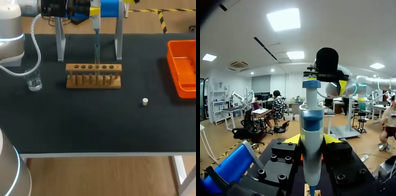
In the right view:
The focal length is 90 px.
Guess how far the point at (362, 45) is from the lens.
1.62 meters
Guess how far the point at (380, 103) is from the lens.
3.35 meters
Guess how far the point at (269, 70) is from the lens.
4.65 meters
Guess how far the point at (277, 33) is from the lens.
1.59 meters
